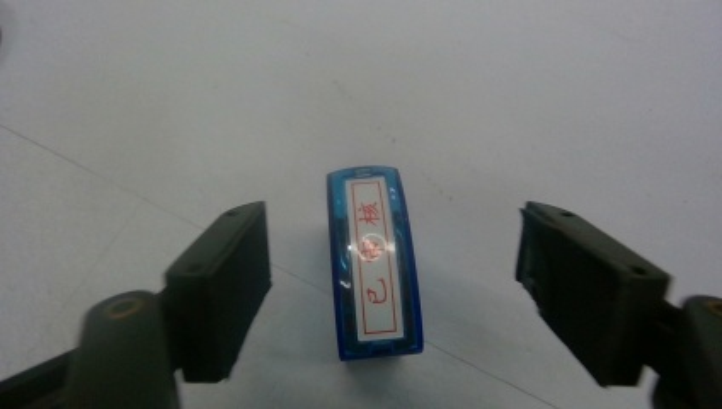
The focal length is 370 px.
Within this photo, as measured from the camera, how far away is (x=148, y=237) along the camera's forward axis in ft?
0.476

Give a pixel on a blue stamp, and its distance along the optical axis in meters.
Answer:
(372, 259), 0.084 meters

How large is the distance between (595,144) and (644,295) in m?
0.118

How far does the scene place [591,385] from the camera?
0.128m

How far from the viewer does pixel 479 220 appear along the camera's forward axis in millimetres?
149

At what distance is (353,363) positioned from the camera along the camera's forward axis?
12.9cm

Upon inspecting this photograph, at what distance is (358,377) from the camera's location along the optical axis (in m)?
0.128

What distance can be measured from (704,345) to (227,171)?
151mm

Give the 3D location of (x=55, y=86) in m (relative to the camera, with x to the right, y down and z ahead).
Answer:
(-0.142, -0.056, 0.172)

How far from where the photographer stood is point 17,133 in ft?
0.534

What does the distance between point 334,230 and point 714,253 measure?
0.518ft

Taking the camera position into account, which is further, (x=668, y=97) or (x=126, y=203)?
(x=668, y=97)

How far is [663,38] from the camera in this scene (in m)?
0.183

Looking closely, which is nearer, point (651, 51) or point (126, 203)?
point (126, 203)

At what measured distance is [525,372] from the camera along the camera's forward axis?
129 millimetres

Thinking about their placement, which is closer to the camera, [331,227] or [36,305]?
[331,227]

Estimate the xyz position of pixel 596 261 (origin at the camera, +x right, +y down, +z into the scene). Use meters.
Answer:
(0.046, 0.011, 0.071)

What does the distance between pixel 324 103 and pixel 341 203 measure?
9.1cm
